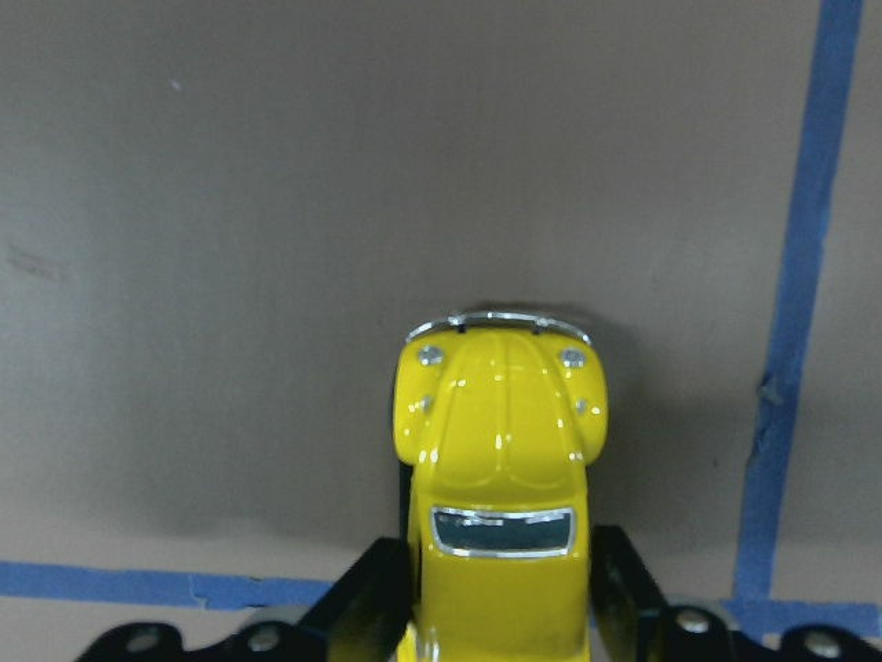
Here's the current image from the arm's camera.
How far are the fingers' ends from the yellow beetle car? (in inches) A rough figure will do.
The gap is 2 in.
